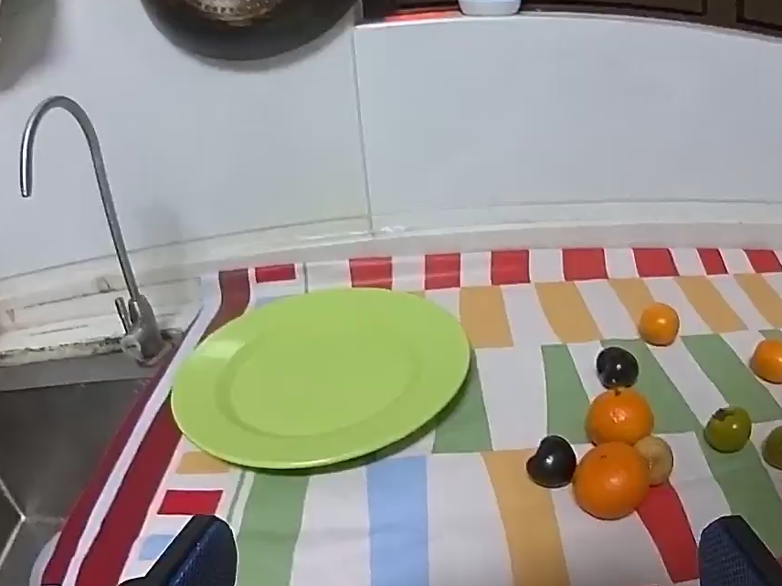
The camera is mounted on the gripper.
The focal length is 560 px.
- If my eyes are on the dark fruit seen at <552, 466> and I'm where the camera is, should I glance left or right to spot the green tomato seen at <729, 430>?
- Right
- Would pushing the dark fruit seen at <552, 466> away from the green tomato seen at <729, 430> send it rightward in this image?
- No
